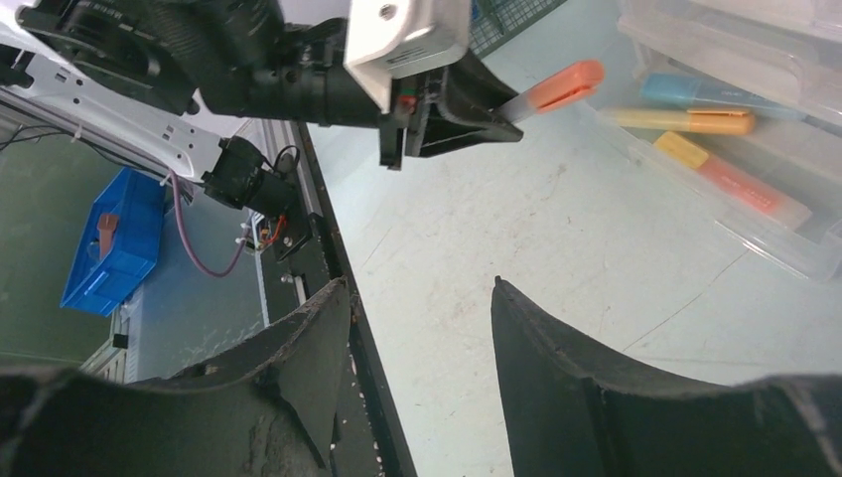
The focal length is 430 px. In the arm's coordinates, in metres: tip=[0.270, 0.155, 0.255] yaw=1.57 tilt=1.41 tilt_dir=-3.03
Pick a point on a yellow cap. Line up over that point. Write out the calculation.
Yellow cap: at (682, 149)
Where the gripper would land: (597, 383)
Error right in the picture ≈ 0.103 m
Error up in the picture ≈ 0.163 m
Picture right, in the arm's axes = (cos(yaw), sin(yaw)) = (cos(1.57), sin(1.57)) = (0.001, 1.000)
Picture up, in the arm's axes = (-sin(yaw), cos(yaw)) = (-1.000, 0.001)
Move = error right × picture right + error up × picture up = 0.103 × (0.001, 1.000) + 0.163 × (-1.000, 0.001) = (-0.163, 0.103) m
New position = tip + move = (0.270, 0.155) + (-0.163, 0.103) = (0.107, 0.258) m
Length of the move = √((-0.163)² + 0.103²) = 0.193 m
Lined up before moving (within 0.02 m)? 0.193 ≥ 0.02, so no
